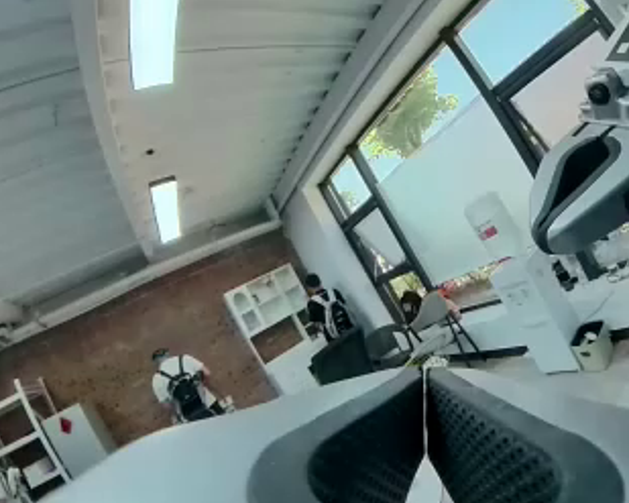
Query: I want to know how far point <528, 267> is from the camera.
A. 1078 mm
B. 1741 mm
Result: B.
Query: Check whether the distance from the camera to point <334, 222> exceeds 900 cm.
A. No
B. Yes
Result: A.
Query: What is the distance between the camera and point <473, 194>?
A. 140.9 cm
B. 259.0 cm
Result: B.
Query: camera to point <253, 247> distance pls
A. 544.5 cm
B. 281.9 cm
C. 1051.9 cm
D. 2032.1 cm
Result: A.
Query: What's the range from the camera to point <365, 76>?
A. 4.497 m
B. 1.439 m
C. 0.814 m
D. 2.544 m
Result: D.
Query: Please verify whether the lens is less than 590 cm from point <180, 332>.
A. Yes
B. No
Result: A.
